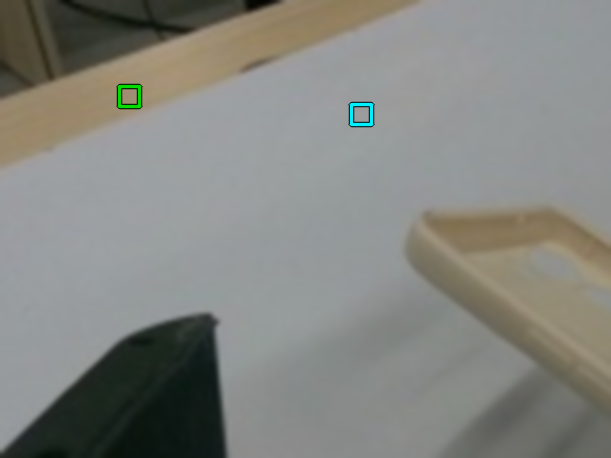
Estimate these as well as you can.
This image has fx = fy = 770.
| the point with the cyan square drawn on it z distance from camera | 41.5 cm |
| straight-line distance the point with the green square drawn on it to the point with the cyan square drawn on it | 14.5 cm |
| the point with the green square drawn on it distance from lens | 47.6 cm |
